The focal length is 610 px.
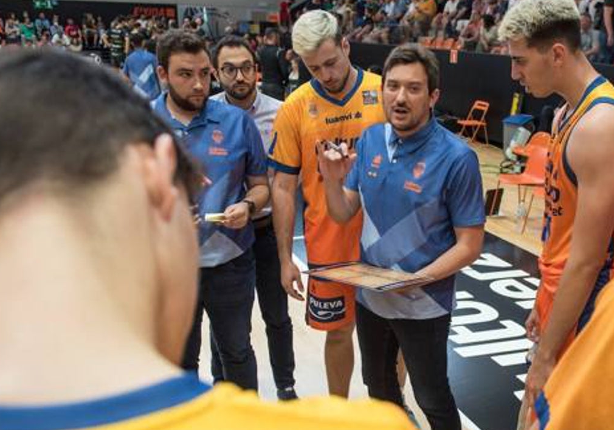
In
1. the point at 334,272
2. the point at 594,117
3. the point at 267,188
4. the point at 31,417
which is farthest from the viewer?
the point at 267,188

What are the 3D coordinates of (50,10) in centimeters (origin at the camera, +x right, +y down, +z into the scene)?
(-940, -751, 2249)

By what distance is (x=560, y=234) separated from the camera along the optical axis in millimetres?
2138

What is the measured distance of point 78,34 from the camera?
2159 cm

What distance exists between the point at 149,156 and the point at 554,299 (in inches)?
68.3

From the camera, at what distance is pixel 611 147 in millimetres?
1846

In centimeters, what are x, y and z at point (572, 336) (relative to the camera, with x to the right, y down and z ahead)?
(90, 41, 202)

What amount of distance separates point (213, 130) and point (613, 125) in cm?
159

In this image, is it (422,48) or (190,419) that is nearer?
(190,419)

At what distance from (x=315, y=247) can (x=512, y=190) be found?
5408mm

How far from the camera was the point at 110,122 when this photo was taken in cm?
65

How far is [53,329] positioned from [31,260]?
71 millimetres

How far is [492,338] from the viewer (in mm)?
3956

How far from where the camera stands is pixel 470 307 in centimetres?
442

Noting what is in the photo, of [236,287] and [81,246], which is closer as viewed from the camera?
[81,246]

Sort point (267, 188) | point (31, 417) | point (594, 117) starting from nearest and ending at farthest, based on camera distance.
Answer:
point (31, 417), point (594, 117), point (267, 188)

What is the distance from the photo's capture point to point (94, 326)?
0.58 metres

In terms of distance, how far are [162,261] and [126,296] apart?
0.06 m

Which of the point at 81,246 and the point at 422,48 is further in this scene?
the point at 422,48

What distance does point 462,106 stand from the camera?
11297mm

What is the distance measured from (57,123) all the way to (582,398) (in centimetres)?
85

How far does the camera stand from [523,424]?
2.32 metres

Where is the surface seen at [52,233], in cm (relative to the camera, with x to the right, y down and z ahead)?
(-25, 2, 59)
